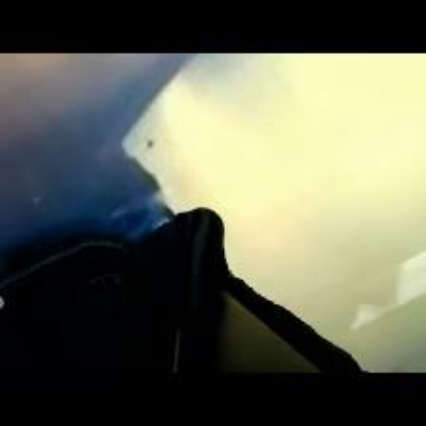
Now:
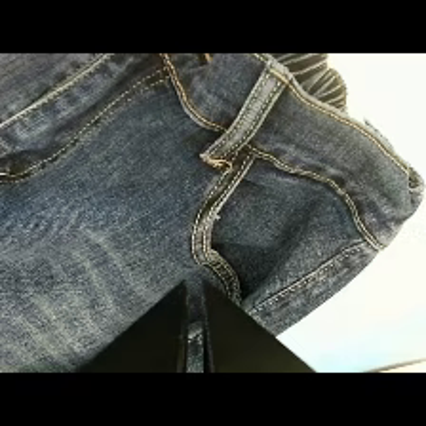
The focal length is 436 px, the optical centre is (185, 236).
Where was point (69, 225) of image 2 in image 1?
out of view
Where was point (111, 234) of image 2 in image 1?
out of view
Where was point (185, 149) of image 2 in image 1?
out of view
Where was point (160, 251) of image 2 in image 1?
out of view
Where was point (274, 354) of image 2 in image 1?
on the gripper
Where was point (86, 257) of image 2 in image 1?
out of view
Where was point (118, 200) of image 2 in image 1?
out of view
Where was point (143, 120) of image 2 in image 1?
out of view
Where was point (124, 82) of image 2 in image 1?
out of view
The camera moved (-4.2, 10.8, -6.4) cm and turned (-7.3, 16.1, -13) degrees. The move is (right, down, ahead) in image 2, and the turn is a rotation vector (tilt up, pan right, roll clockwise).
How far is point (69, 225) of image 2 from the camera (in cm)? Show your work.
Same point in image 1: out of view, so can't triangulate
Depth ≈ 21.7 cm
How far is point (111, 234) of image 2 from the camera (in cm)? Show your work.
Same point in image 1: out of view, so can't triangulate
Depth ≈ 21.8 cm
